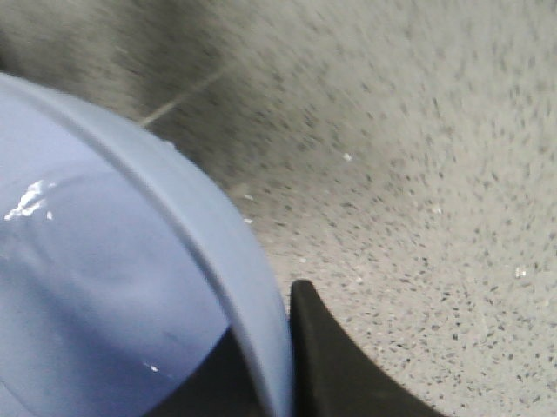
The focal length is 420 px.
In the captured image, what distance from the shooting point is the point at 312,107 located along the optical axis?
0.193 meters

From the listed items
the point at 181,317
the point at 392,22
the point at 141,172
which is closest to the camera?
the point at 141,172

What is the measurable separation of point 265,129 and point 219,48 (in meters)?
0.044

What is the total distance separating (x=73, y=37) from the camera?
0.225m

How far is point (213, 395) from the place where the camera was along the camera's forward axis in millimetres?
67

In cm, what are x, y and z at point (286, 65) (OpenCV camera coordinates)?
(0.2, -6.1, 19.4)

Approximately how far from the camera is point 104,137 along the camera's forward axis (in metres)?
0.083

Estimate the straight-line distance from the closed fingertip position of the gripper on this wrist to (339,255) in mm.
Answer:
81

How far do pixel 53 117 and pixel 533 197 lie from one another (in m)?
0.170

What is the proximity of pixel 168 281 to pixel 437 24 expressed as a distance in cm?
14.8

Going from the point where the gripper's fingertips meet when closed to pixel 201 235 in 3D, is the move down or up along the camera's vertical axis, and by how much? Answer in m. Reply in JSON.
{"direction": "up", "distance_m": 0.025}

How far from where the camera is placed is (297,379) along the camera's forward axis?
87 millimetres

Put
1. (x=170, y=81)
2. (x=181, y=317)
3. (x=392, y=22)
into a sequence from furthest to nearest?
(x=170, y=81) > (x=392, y=22) > (x=181, y=317)

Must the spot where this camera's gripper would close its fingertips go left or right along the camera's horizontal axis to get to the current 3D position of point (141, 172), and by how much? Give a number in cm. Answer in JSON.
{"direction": "left", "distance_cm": 2.8}

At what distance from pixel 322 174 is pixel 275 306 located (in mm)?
103

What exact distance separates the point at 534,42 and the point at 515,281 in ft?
0.312

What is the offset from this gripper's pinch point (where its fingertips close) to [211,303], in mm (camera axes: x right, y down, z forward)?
(-26, 6, 37)

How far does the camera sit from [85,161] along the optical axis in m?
0.151

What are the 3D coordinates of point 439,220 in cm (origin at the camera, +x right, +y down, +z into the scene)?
(6.7, 0.9, 18.1)

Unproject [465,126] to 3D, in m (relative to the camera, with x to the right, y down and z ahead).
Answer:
(0.075, -0.030, 0.176)

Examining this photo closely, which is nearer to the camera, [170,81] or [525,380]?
[525,380]

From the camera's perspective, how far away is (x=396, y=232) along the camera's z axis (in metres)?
0.186

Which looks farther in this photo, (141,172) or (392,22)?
(392,22)

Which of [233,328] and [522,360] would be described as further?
[522,360]

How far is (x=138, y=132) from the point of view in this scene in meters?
0.099

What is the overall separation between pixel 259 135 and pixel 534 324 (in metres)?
0.142

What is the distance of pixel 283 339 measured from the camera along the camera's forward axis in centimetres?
9.2
